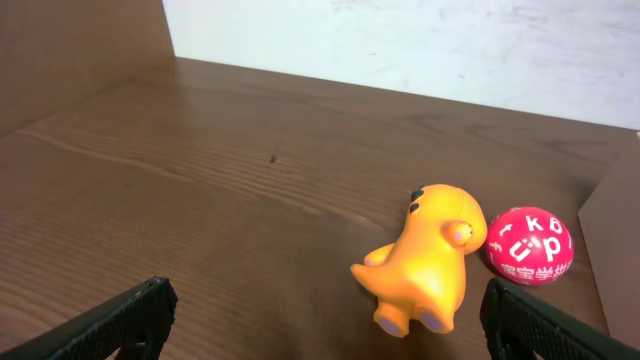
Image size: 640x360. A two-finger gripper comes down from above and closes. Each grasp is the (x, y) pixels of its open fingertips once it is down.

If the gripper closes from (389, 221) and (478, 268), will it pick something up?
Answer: Yes

